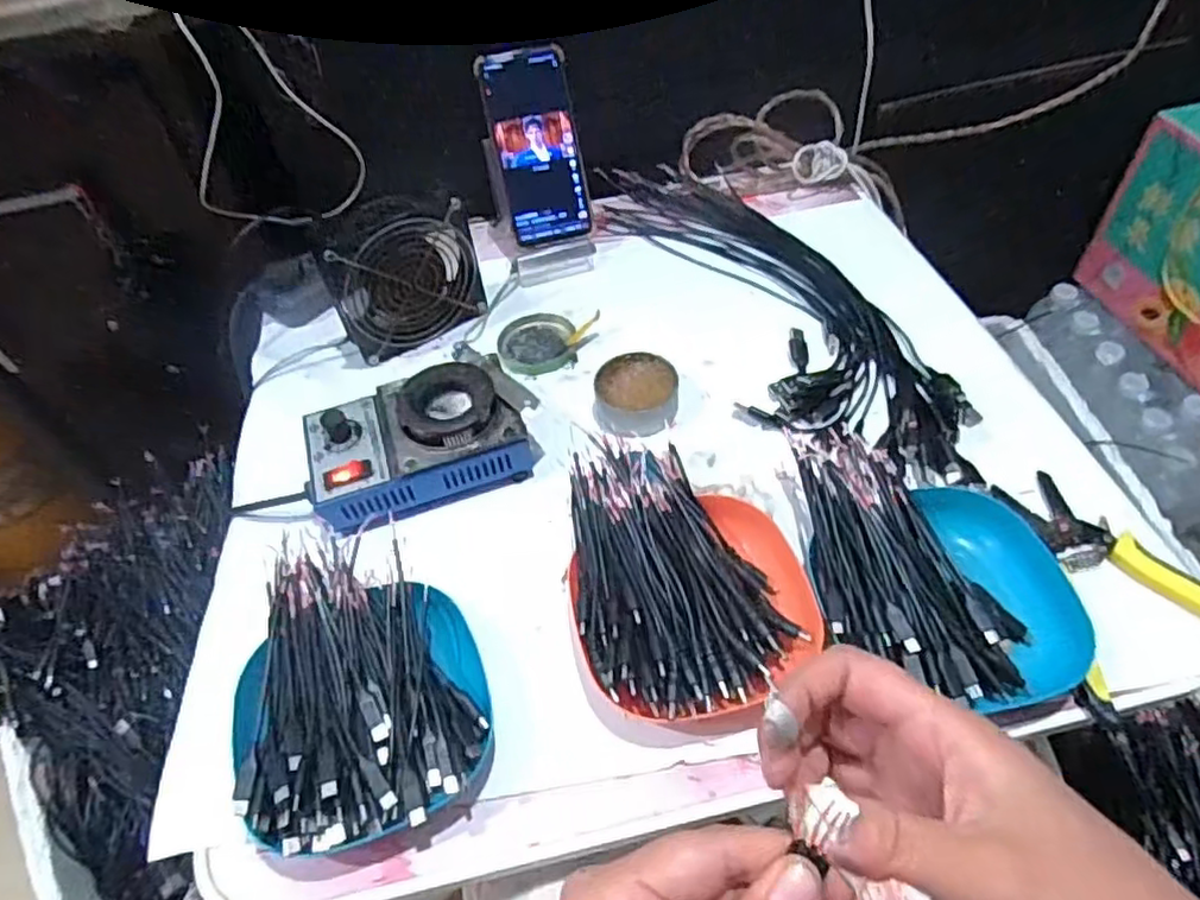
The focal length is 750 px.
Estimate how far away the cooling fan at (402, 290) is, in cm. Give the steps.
Edge pixels: (329, 291), (471, 234)
True size parallel to the image plane ≈ 12.8 cm
Size in the image = √((471 − 329)² + (291 − 234)²) = 153 px
Depth = focal length × true size ÷ size in the image = 750 × 12.8 ÷ 153 = 62.7 cm
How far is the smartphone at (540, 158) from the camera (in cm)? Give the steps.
Edge pixels: (516, 48), (550, 246)
True size parallel to the image plane ≈ 18.3 cm
Size in the image = √((550 − 516)² + (246 − 48)²) = 201 px
Depth = focal length × true size ÷ size in the image = 750 × 18.3 ÷ 201 = 68.3 cm
